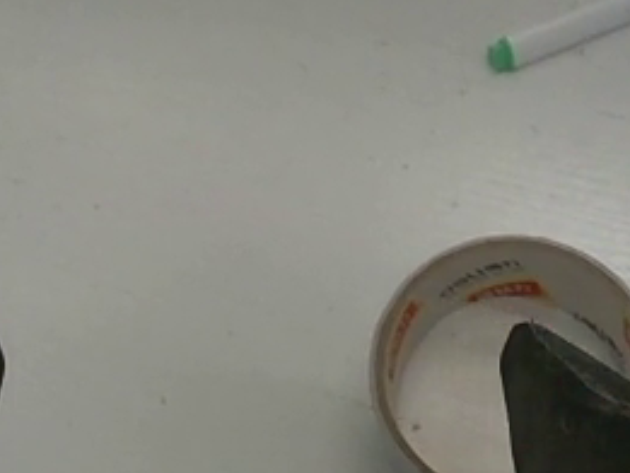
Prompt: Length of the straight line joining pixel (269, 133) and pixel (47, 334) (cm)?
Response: Around 11.6 centimetres.

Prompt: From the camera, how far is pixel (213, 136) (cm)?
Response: About 37.9 centimetres.

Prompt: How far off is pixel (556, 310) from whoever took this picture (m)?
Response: 0.326 metres from the camera.

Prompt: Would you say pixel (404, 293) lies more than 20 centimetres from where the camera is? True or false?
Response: True.

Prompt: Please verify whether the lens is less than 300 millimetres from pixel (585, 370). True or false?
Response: True.

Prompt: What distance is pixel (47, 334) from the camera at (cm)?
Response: Somewhere near 35.6 centimetres.

